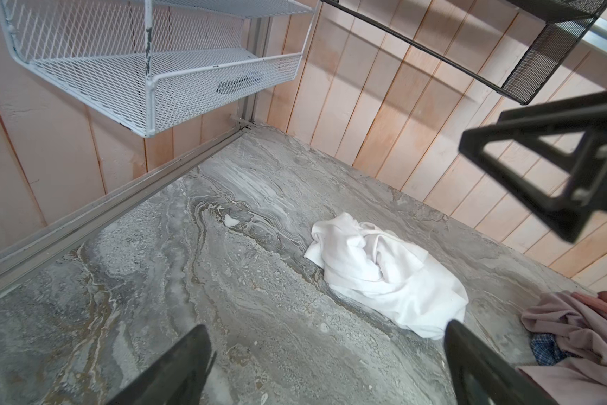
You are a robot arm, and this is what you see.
[request] how far to the dusty pink garment at (606, 382) from gripper tips in each direction
A. right 335 millimeters, up 219 millimeters, forward 94 millimeters
B. left 335 millimeters, up 219 millimeters, forward 94 millimeters
C. right 335 millimeters, down 219 millimeters, forward 94 millimeters
D. left 335 millimeters, down 219 millimeters, forward 94 millimeters
[reply] C.
[request] How far must I push the gripper forward so the fingertips line up with the cloth at (379, 269)?
A. 155 millimeters
B. 88 millimeters
C. 274 millimeters
D. 50 millimeters
[reply] A.
[request] L/R offset to the cloth at (379, 269) from the tips?
A. right 64 millimeters
B. left 64 millimeters
[reply] A.
